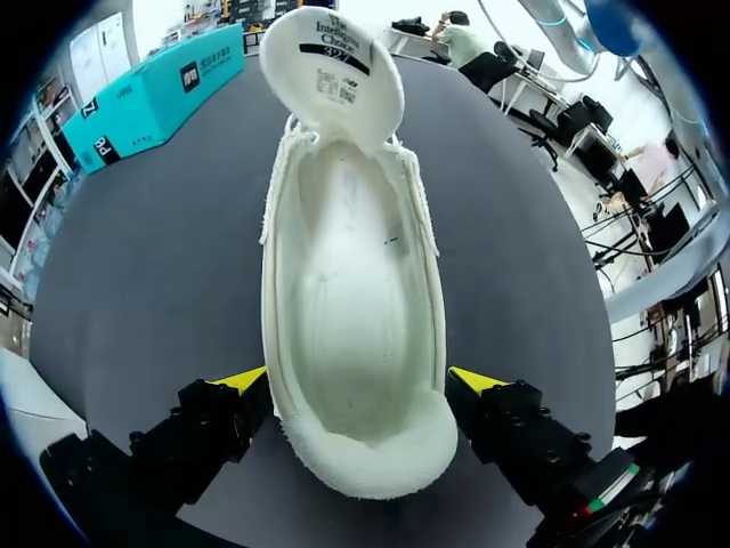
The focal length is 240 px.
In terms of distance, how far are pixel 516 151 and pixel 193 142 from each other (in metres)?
0.54

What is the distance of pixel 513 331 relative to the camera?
0.608 feet

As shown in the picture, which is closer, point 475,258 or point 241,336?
point 241,336

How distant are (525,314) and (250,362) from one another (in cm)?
24.3

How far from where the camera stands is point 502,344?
17.9 centimetres

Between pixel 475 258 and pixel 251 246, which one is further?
pixel 475 258

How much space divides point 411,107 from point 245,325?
40.8 centimetres

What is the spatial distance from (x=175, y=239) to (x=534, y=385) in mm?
369

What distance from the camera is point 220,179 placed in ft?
0.70

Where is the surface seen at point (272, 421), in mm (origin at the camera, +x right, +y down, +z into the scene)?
(-62, 96, 136)

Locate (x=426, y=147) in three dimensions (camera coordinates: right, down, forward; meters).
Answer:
(0.084, -0.175, 0.276)

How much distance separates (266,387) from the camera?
3.57 inches

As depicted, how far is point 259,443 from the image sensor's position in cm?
12.8

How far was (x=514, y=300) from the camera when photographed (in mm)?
198

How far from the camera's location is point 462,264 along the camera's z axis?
206mm

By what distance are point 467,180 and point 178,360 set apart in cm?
34.9

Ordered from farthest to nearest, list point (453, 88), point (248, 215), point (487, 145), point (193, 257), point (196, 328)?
point (453, 88), point (487, 145), point (248, 215), point (193, 257), point (196, 328)

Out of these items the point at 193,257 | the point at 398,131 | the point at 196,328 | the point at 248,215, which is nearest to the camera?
the point at 196,328

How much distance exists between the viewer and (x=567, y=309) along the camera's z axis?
0.20 metres

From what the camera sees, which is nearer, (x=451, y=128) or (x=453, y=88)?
(x=451, y=128)

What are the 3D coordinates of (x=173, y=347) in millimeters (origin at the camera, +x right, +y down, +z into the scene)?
(-150, 53, 143)

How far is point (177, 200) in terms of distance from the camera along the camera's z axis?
19.8 centimetres

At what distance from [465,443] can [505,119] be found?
64.1 cm
